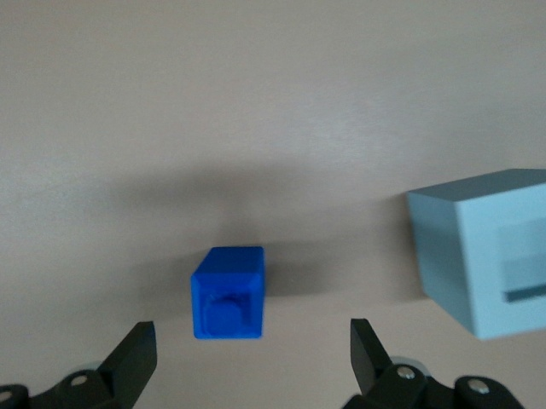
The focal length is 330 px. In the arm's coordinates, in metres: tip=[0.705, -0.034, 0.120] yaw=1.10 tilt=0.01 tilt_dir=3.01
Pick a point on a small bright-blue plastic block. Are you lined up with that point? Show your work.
Small bright-blue plastic block: at (228, 280)
Spot straight below the gripper: (262, 279)
Error right in the image ≈ -0.021 m
Error up in the image ≈ 0.002 m
Image right, in the arm's axes = (cos(yaw), sin(yaw)) = (cos(1.10), sin(1.10)) = (0.454, 0.891)
Image up, in the arm's axes = (-sin(yaw), cos(yaw)) = (-0.891, 0.454)
Move = error right * image right + error up * image up = -0.021 * (0.454, 0.891) + 0.002 * (-0.891, 0.454) = (-0.011, -0.018) m
New position = tip + move = (0.705, -0.034) + (-0.011, -0.018) = (0.694, -0.052) m
Distance to move = sqrt((-0.011)^2 + (-0.018)^2) = 0.021 m
Lined up (within 0.02 m)? 0.021 >= 0.02, so no
